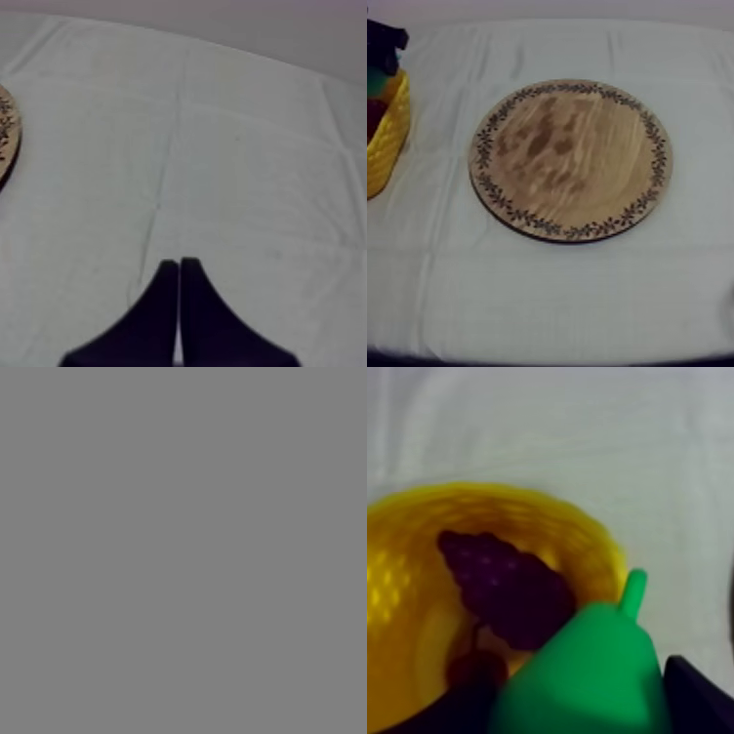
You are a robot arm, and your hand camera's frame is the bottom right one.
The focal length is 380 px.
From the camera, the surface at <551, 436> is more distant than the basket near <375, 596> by 0.06m.
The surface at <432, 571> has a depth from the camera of 0.30m.
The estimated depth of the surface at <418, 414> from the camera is 0.34m.
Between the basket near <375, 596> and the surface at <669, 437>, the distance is 0.28m.
